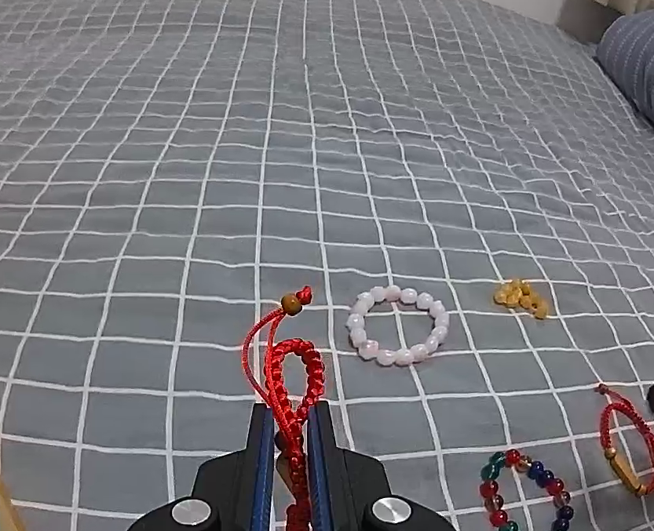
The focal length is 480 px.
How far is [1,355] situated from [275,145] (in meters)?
0.337

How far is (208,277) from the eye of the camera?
1.075 ft

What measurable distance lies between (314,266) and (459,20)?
32.38 inches

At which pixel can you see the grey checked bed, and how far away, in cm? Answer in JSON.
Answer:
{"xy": [213, 145], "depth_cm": 47.5}

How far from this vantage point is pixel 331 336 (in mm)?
309

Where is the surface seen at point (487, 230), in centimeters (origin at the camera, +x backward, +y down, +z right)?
(-44.4, -3.5, 15.3)

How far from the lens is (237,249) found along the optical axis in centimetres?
35.7

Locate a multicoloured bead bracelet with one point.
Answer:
[525, 498]

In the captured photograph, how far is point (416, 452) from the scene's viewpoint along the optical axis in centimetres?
25.5

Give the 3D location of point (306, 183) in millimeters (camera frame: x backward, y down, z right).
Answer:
(-443, -76, -18)

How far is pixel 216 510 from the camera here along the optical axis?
0.070 m

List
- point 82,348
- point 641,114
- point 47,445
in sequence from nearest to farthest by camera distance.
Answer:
point 47,445
point 82,348
point 641,114

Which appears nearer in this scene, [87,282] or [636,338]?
[87,282]

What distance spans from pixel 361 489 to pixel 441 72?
0.794 metres

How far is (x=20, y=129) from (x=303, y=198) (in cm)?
34.5

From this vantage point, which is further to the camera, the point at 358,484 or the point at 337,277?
the point at 337,277

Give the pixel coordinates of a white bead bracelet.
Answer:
(398, 325)

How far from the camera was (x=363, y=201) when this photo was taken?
1.435ft

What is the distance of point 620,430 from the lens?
0.938ft

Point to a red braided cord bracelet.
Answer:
(288, 372)

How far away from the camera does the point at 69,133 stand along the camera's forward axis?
0.461 metres
